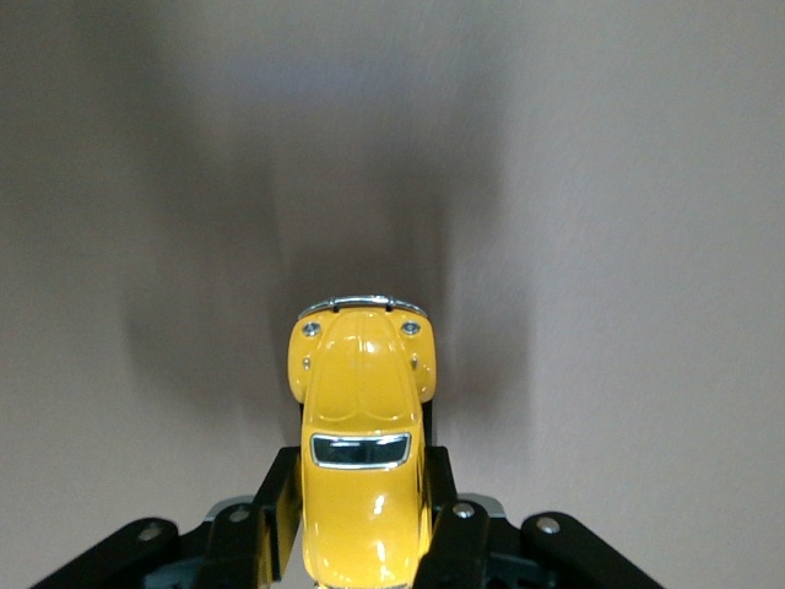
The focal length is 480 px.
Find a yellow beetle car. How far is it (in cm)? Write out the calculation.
Position in the image: (361, 350)
Opposite edges: (302, 441), (425, 441)
Apparent span = 425 − 302 = 123 px
Physical span ≈ 3.3 cm
Distance from the camera = focal length × physical span / apparent span = 480 × 3.3 / 123 = 12.9 cm
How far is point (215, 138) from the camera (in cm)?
14.7
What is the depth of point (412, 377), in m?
0.133
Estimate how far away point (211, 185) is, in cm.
15.0
